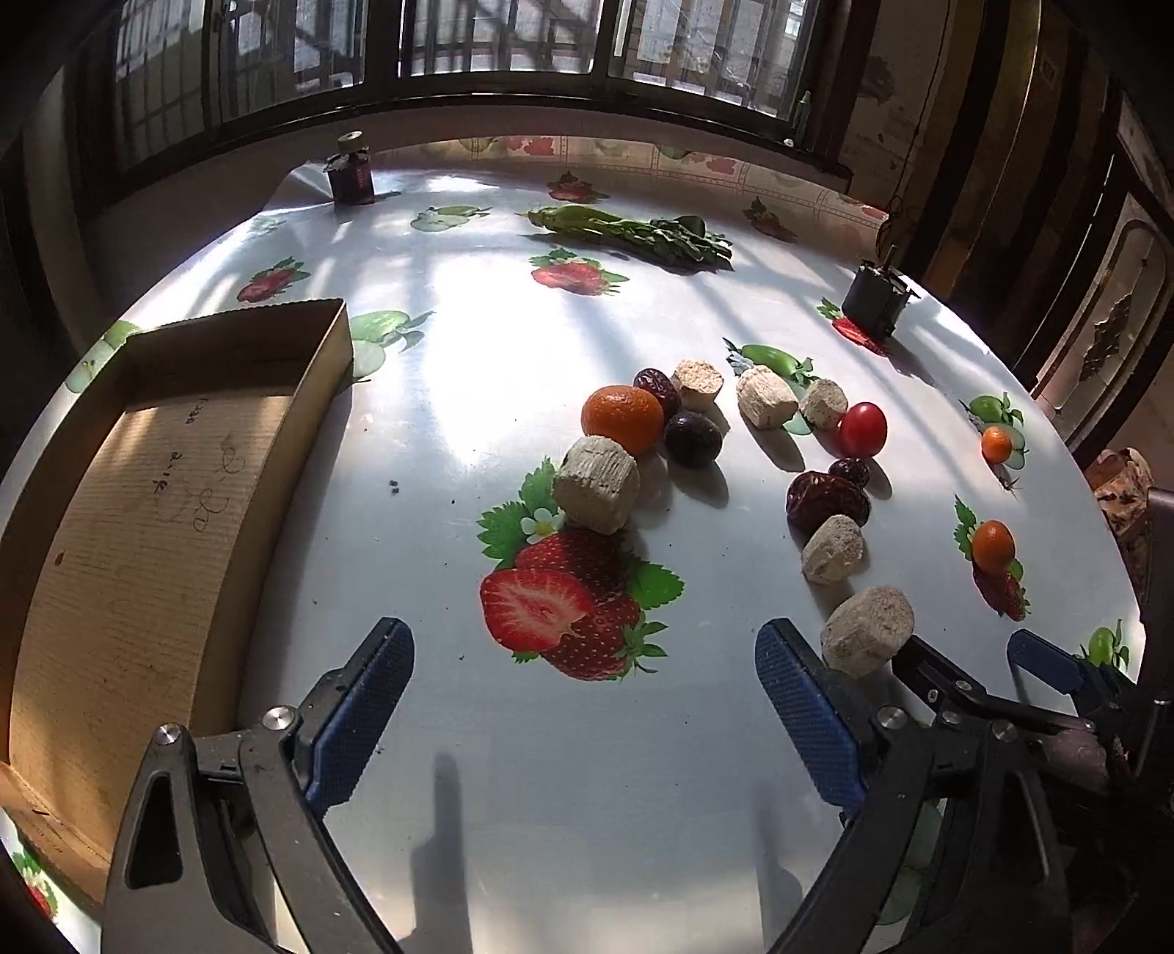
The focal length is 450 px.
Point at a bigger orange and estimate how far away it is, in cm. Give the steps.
Position in the image: (621, 412)
Edges: (587, 399), (659, 432)
Span in pixels = √((659 − 587)² + (432 − 399)²) = 79 px
True span ≈ 3.4 cm
Depth = focal length × true span ÷ span in pixels = 450 × 3.4 ÷ 79 = 19.4 cm
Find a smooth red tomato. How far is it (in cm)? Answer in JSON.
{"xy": [862, 432], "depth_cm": 21.5}
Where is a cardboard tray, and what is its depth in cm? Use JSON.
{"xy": [234, 392], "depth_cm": 19.9}
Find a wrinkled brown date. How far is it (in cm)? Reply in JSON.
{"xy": [817, 494], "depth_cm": 17.9}
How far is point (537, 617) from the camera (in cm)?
15.4
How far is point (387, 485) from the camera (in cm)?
17.9
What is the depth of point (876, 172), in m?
0.894
